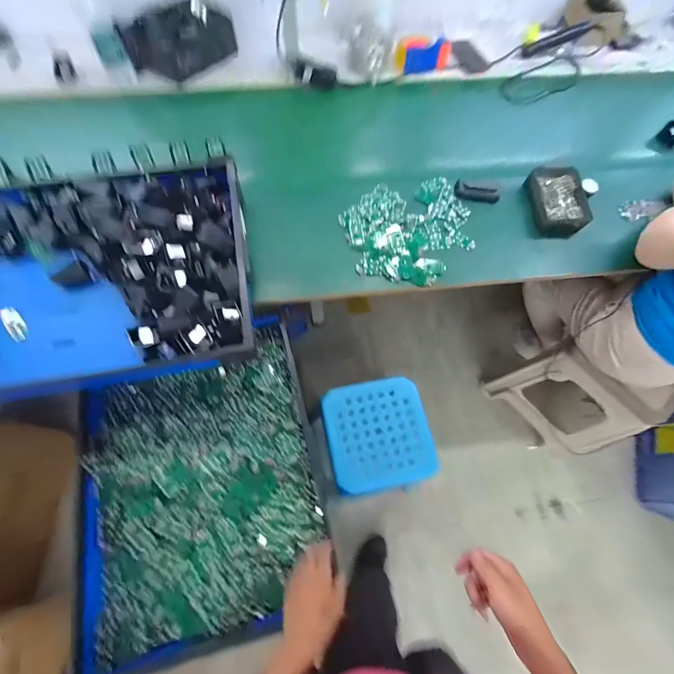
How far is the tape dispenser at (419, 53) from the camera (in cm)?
99.7
